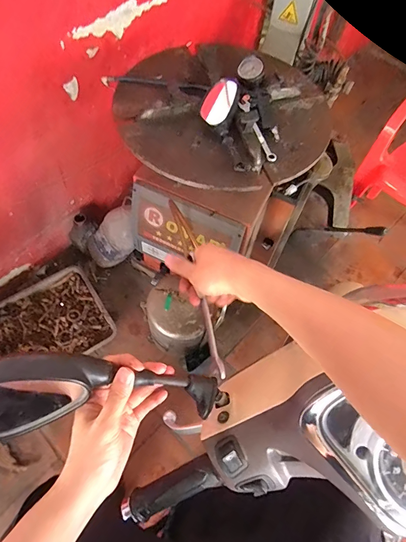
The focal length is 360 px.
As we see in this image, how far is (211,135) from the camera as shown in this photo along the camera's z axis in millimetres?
817

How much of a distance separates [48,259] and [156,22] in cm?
94.8

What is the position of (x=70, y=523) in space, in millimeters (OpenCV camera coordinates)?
(-118, 224, 316)

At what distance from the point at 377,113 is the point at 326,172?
1.130 meters

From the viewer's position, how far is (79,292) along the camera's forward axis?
4.469 ft

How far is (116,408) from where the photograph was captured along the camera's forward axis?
0.330 metres

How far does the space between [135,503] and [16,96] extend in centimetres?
102.1

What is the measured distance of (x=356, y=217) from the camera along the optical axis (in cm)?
179.6

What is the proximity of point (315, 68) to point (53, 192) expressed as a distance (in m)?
1.005

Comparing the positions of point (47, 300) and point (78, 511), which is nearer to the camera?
point (78, 511)

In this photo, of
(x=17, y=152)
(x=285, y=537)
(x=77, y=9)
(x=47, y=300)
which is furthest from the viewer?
(x=47, y=300)

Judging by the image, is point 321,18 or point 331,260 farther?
point 331,260

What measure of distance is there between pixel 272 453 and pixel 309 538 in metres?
0.172

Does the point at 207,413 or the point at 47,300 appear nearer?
the point at 207,413

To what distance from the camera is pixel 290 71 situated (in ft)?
3.134

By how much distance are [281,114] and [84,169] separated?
72.8 cm

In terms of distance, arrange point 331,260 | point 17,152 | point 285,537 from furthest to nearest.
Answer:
point 331,260, point 17,152, point 285,537

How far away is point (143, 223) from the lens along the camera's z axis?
1106 millimetres

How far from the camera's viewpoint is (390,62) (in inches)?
82.29

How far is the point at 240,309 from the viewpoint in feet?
4.581

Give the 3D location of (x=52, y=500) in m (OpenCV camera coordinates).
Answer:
(-0.133, 0.203, 0.314)

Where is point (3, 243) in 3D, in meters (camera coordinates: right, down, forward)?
(-0.699, -0.098, 1.247)

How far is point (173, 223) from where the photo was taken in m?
1.023
